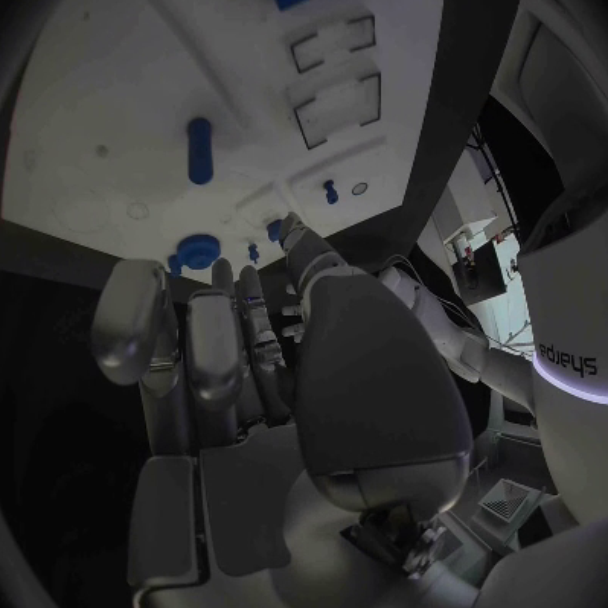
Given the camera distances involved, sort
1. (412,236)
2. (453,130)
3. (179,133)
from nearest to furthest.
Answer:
(179,133), (453,130), (412,236)

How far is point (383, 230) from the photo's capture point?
16.24 inches

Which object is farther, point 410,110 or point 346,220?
point 346,220

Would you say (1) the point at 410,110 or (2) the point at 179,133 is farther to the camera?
(1) the point at 410,110

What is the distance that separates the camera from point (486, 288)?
50.97 inches

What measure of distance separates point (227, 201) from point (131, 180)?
0.338 feet

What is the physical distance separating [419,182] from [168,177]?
1.104ft

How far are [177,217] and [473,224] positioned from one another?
1870 millimetres

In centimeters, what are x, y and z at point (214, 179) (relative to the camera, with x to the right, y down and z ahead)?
(-8.4, -9.4, 16.8)

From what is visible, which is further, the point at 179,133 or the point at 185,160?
the point at 185,160

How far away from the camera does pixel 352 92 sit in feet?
0.38

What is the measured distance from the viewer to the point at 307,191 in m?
0.22

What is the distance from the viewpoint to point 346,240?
1.311ft

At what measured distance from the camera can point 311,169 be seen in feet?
0.66

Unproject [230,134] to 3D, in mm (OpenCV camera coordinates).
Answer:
(-55, -101, 127)

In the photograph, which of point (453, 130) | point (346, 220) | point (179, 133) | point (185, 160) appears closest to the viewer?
point (179, 133)

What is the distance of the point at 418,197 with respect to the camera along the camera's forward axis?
0.32 metres

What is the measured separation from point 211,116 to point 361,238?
36.0 centimetres

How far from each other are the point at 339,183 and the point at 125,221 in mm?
243

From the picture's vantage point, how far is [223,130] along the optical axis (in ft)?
0.40

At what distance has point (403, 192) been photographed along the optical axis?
0.952 feet

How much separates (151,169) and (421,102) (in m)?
0.25

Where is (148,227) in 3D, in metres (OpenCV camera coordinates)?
(-0.173, -0.068, 0.183)
